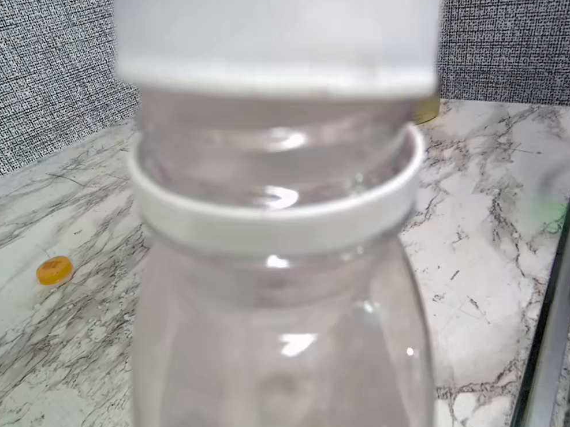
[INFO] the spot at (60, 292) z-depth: 0.342 m
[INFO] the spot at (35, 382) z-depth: 0.267 m
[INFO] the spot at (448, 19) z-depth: 0.573 m
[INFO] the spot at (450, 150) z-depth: 0.442 m
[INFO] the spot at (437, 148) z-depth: 0.453 m
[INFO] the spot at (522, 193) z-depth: 0.363 m
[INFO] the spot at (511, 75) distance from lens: 0.560 m
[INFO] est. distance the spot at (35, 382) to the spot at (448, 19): 0.636 m
